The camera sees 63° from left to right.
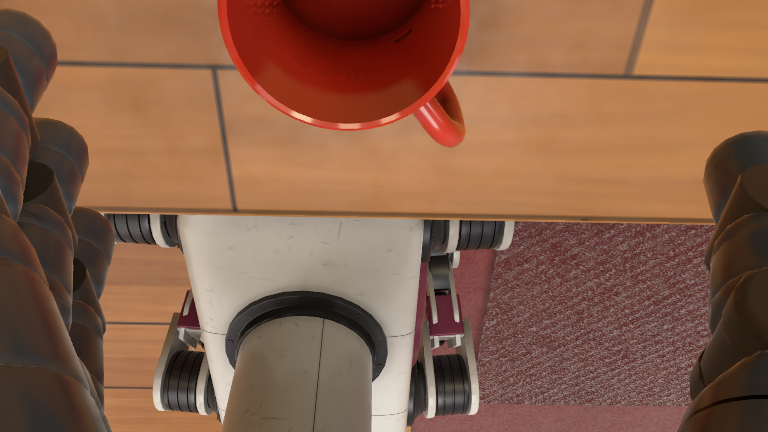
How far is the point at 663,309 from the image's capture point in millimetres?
1471

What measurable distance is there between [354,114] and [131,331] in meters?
1.508

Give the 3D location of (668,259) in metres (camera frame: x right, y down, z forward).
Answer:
(0.624, 0.095, 1.374)

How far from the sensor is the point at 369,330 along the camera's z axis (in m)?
0.737

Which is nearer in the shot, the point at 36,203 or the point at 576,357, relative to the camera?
the point at 36,203

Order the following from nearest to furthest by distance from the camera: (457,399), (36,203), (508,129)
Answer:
1. (36,203)
2. (508,129)
3. (457,399)

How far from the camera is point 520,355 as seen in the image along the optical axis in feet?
5.150

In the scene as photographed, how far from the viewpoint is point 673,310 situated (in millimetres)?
1473

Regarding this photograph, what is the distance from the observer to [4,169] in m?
0.081

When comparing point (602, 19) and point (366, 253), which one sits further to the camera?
point (366, 253)

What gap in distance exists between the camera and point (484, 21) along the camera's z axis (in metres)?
0.292

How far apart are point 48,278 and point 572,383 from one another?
1.693m

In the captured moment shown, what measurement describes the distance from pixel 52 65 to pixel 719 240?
0.415 ft

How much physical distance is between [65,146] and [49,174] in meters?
0.015

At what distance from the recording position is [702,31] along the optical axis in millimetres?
296

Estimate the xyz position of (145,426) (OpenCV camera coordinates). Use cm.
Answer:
(-69.4, 61.3, 182.4)

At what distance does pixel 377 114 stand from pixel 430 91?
0.023 meters

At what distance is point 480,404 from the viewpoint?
5.633 ft

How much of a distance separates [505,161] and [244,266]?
41.8 centimetres

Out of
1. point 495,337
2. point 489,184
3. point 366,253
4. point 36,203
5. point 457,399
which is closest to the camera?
point 36,203

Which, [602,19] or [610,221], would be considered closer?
[602,19]

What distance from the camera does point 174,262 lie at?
1431 mm

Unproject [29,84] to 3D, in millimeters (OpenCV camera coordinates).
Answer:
(-60, -22, 105)
